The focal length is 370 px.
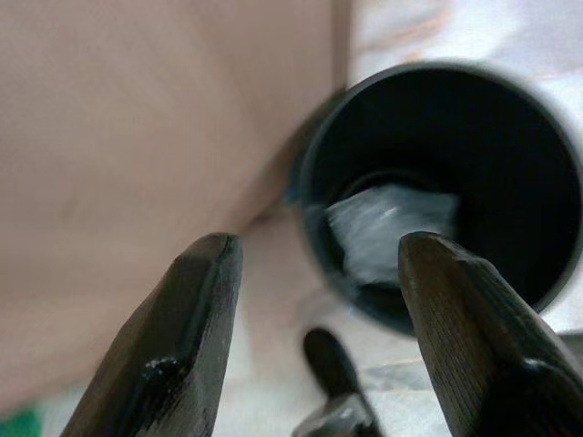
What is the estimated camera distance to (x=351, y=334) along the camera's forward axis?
0.636 m

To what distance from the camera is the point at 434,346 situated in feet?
0.260

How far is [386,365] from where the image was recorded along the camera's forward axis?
61.9 cm

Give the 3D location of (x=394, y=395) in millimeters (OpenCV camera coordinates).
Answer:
(169, 300, 610)

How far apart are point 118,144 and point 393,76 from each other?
29.0 centimetres

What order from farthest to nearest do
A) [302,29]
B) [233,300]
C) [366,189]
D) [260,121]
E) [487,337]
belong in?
[366,189], [260,121], [302,29], [233,300], [487,337]

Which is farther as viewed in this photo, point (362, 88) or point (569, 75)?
point (569, 75)

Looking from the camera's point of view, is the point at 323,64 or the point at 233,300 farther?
the point at 323,64

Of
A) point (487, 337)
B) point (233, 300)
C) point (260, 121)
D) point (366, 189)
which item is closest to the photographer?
point (487, 337)

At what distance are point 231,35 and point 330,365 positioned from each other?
1.512ft

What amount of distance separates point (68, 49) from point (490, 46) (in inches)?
30.28

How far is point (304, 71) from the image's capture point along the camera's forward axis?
0.327m

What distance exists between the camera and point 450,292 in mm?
72

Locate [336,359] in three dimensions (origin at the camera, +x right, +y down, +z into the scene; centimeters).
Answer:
(6.3, 20.9, 53.5)

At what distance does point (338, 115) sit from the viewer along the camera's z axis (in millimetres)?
396

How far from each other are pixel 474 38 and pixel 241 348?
0.732 metres

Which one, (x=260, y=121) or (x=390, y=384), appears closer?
(x=260, y=121)

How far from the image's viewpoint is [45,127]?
0.170m

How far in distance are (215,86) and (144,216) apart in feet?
0.416

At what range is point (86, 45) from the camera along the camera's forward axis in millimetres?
155

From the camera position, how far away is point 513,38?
69.8 cm

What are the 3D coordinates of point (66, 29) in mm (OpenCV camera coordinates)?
(-89, -73, 144)

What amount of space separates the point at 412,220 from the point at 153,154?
446mm
